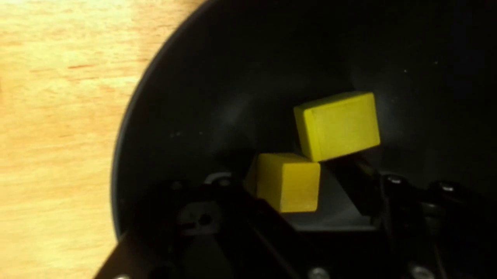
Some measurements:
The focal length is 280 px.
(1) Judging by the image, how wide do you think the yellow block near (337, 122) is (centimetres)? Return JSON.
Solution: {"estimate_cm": 4.0}
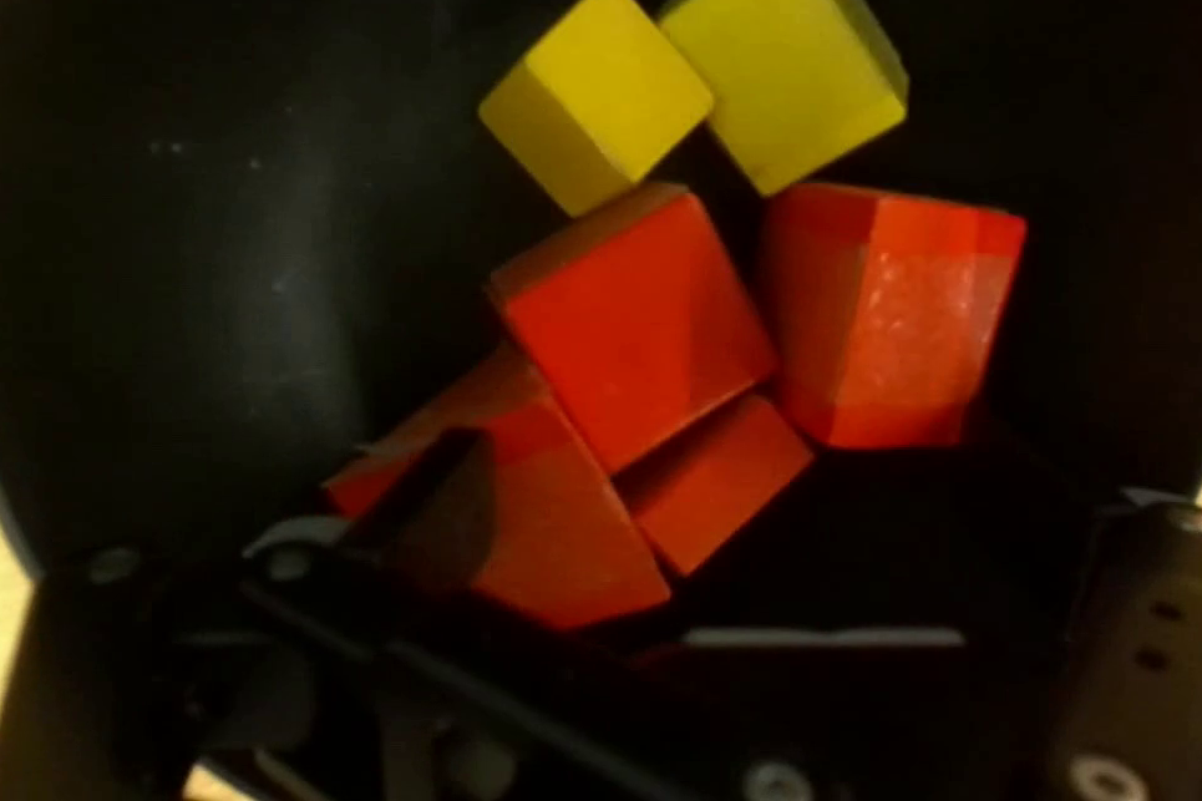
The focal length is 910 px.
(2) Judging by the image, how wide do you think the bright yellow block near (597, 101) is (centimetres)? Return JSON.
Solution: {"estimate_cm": 3.4}
